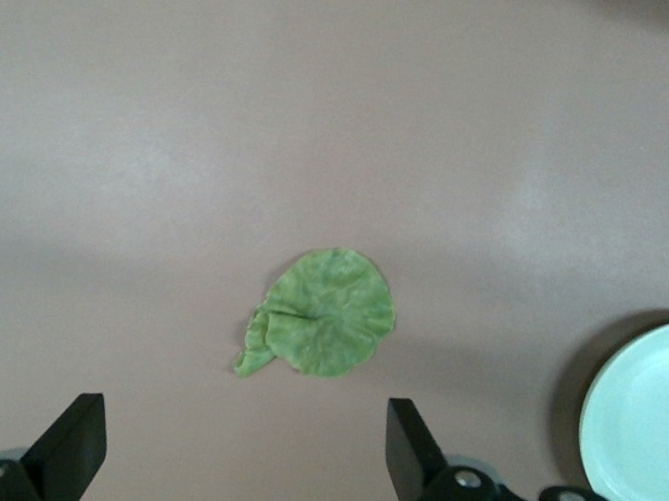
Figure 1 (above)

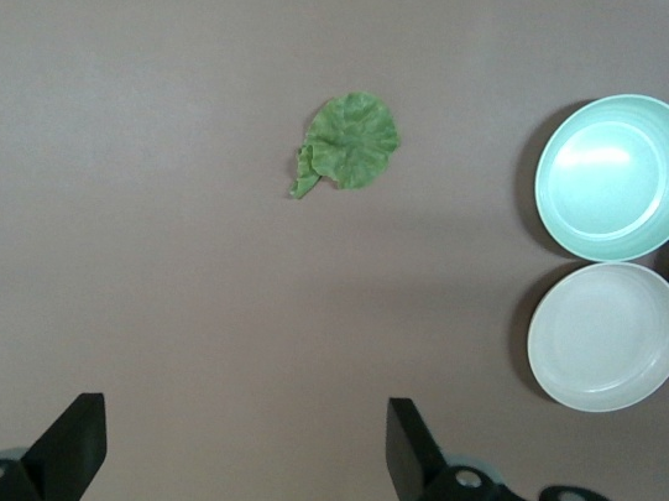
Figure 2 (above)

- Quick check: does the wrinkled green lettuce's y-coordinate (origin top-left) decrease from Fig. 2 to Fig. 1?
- No
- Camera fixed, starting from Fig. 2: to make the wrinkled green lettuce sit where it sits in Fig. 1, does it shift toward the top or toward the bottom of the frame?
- Toward the bottom
